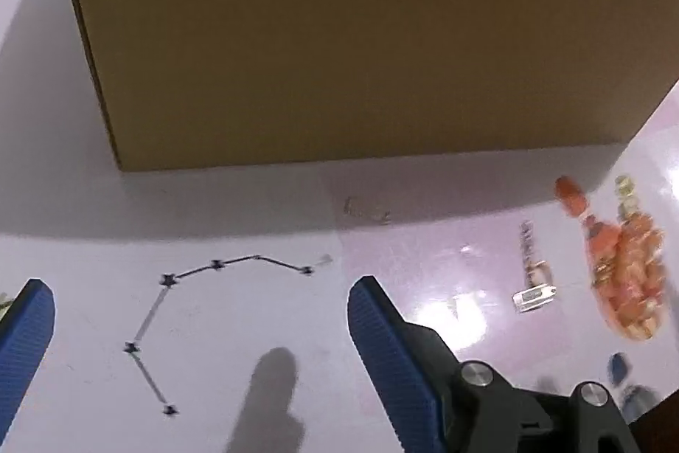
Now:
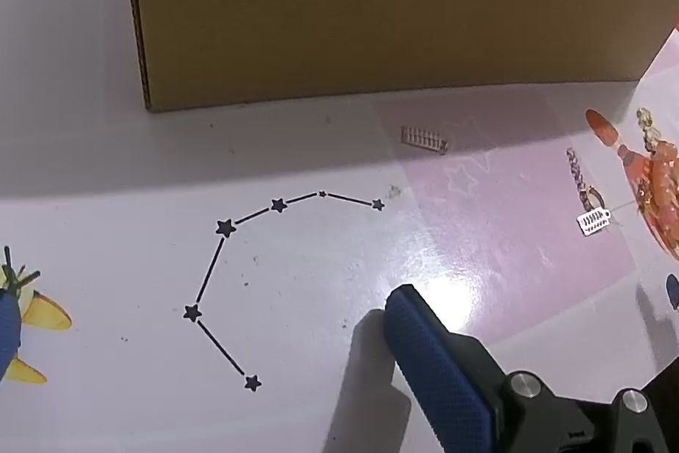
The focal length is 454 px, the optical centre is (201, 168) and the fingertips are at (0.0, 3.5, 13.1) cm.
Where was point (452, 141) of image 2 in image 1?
[395, 211]
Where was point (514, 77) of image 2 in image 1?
[478, 144]
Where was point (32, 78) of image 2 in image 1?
[28, 128]
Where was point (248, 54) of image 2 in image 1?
[200, 131]
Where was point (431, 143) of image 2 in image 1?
[374, 213]
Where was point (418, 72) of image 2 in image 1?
[369, 146]
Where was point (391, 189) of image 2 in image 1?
[323, 257]
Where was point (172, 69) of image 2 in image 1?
[136, 139]
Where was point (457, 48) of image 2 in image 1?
[408, 125]
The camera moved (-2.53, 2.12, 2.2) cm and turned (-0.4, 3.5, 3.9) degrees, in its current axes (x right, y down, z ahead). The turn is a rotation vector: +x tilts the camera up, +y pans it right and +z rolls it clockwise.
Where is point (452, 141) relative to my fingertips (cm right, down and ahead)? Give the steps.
Match in image 1: (395, 211)
Lens distortion: too large to triangulate
Depth by eye ≈ 15.1 cm
Right of the camera ≈ 9.3 cm
Down from the camera ≈ -1.0 cm
Offset = (right, down, depth) − fingertips = (9.3, -1.0, 15.1) − (0.0, 3.5, 13.1) = (9.3, -4.5, 2.0) cm
Between the fingers? no
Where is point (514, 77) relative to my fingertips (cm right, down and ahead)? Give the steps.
Match in image 1: (478, 144)
Lens distortion: too large to triangulate
Depth by eye ≈ 16.4 cm
Right of the camera ≈ 13.9 cm
Down from the camera ≈ -4.1 cm
Offset = (right, down, depth) − fingertips = (13.9, -4.1, 16.4) − (0.0, 3.5, 13.1) = (13.9, -7.6, 3.3) cm
Between the fingers? no
